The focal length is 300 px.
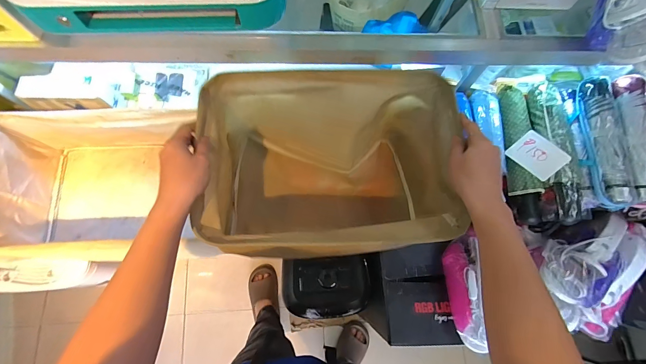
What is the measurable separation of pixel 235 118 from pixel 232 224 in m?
0.22

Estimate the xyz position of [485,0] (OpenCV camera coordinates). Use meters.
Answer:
(0.294, -0.328, 0.549)

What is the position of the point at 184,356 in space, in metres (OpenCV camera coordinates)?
(-0.573, 0.724, 1.257)

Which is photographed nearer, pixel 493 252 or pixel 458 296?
pixel 493 252

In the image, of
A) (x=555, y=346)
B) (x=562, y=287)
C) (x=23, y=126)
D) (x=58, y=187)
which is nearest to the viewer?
(x=555, y=346)

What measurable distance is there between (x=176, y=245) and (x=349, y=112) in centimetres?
35.1

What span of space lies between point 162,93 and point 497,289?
766 mm

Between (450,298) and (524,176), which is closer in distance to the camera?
(524,176)

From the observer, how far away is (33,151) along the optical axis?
2.271 ft

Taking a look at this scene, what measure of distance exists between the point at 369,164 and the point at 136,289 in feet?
1.59

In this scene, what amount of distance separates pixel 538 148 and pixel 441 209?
238 millimetres

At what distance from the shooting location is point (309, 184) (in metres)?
0.69

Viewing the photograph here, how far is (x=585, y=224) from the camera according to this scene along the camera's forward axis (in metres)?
0.69

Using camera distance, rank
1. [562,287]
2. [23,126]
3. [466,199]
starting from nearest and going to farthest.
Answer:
[466,199] < [562,287] < [23,126]

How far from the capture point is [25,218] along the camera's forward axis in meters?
0.67

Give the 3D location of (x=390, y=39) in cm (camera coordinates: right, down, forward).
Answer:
(12.3, -26.2, 55.7)

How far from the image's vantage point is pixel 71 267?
2.843 ft

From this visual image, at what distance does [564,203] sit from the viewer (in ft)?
1.81

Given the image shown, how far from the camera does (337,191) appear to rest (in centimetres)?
68.4

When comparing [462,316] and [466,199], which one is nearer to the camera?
[466,199]

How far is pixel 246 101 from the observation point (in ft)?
1.99

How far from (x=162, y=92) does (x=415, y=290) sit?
2.517 feet

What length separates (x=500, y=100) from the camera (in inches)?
25.05
